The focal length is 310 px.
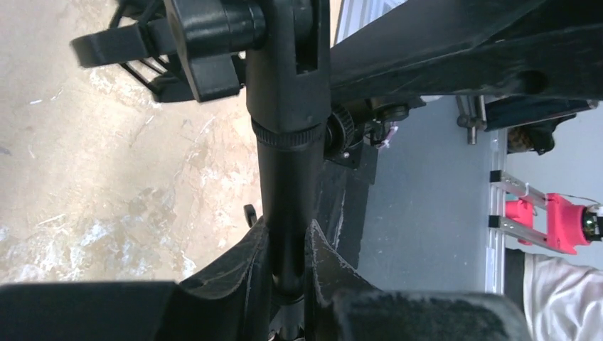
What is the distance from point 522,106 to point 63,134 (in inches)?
32.48

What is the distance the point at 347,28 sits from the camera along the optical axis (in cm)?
54.2

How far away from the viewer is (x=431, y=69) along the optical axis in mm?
83

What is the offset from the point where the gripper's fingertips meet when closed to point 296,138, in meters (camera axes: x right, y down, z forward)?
(0.005, -0.034, -0.065)

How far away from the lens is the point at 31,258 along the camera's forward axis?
279mm

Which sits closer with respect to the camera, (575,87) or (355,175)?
(575,87)

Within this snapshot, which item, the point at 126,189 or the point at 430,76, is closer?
the point at 430,76

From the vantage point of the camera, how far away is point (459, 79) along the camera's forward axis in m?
0.082

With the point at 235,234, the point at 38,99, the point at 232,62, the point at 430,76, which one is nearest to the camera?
the point at 232,62

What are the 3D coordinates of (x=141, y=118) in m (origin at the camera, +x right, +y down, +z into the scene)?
(-0.186, -0.062, 0.344)

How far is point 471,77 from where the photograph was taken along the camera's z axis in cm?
8.0

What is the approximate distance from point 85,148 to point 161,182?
8.0cm

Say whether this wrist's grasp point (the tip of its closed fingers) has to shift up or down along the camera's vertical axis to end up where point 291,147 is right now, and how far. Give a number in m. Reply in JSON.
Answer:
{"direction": "up", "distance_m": 0.031}

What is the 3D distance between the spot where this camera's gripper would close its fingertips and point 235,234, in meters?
0.260

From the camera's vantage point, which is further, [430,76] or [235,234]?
[235,234]

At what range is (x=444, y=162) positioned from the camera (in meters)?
0.653

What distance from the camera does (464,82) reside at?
0.082m

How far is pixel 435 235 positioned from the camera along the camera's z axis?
609 mm

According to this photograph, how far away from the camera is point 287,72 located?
0.231 feet

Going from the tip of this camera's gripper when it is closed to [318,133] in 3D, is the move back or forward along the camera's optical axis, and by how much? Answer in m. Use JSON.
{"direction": "back", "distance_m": 0.061}

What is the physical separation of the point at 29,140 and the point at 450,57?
0.366 metres

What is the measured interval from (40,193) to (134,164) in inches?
3.31

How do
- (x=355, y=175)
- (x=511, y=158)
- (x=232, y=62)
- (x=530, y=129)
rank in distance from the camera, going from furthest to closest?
(x=511, y=158) → (x=530, y=129) → (x=355, y=175) → (x=232, y=62)

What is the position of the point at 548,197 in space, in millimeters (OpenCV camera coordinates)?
(700, 71, 873)

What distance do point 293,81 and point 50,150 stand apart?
0.332 meters

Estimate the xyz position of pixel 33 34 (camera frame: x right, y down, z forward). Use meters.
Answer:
(-0.269, -0.136, 0.298)
